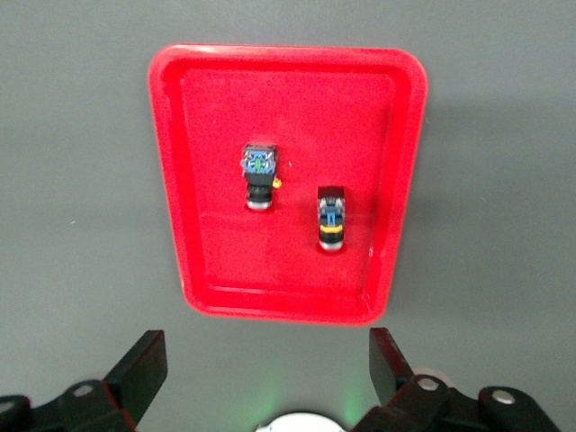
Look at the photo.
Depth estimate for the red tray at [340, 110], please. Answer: 36.0 centimeters.
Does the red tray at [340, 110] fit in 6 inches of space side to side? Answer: No.
